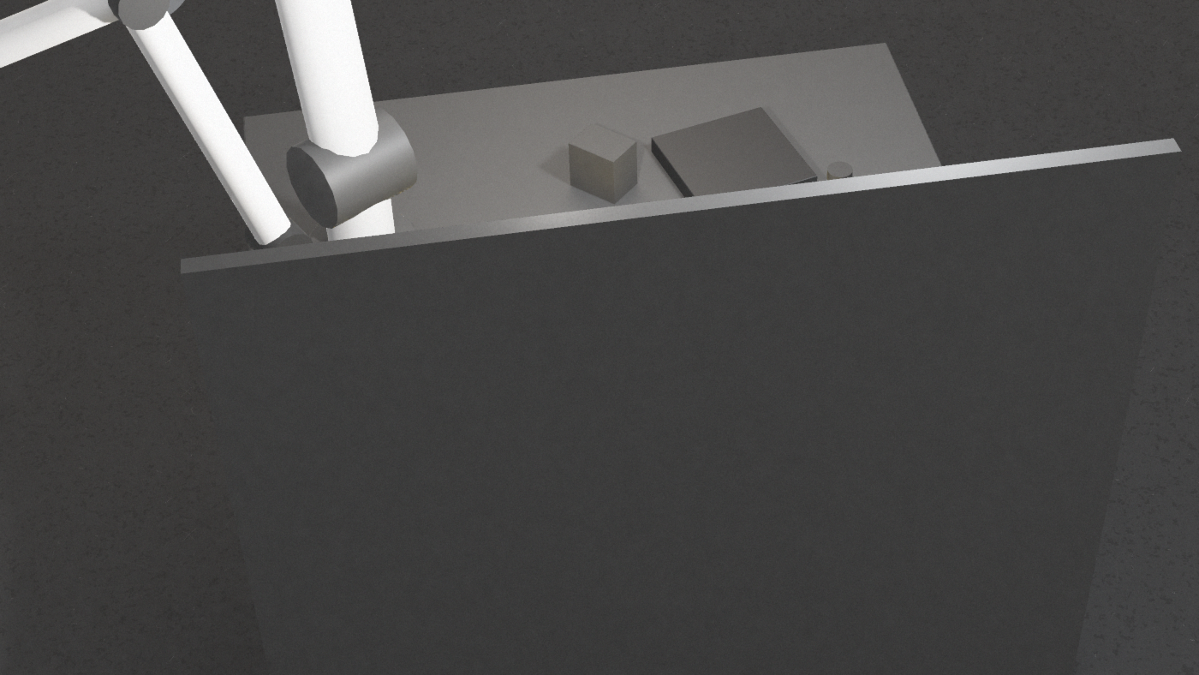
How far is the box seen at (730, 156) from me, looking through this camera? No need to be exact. about 2.6 meters
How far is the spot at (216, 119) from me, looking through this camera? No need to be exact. about 2.2 meters
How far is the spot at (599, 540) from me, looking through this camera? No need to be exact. about 2.1 meters
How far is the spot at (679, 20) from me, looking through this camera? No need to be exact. about 4.0 meters
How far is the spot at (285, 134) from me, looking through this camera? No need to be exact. about 2.7 meters
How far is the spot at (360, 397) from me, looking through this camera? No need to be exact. about 1.9 meters
